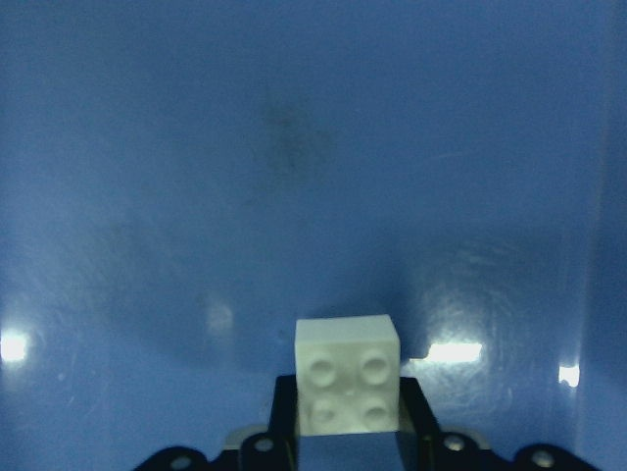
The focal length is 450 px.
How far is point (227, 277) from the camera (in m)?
0.160
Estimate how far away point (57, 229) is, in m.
0.157
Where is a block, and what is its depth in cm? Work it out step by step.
Position in the image: (347, 355)
Endpoints: (345, 318), (351, 432)
Size in the image = sqrt((351 - 345)^2 + (432 - 318)^2) = 114 px
Physical size ≈ 3.6 cm
Distance from the camera = focal length * physical size / size in the image = 450 * 3.6 / 114 = 14.2 cm
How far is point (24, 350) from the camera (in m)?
0.163
